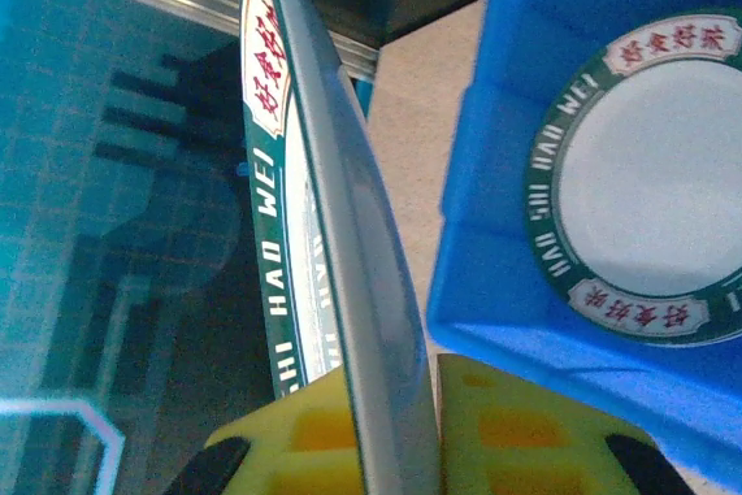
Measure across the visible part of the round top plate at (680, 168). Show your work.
Actual size ~ 17.4 cm
Edge pixels: (678, 16), (678, 344)
Size in pixels = 344 - 16 = 328 px
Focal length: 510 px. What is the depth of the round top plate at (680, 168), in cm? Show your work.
Distance from the camera = focal length * actual size / size in pixels = 510 * 17.4 / 328 = 27.1 cm
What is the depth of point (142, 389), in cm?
61.5
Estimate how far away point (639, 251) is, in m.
0.287
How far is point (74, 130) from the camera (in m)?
0.575
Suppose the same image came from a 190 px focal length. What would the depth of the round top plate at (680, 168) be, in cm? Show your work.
Distance from the camera = focal length * actual size / size in pixels = 190 * 17.4 / 328 = 10.1 cm
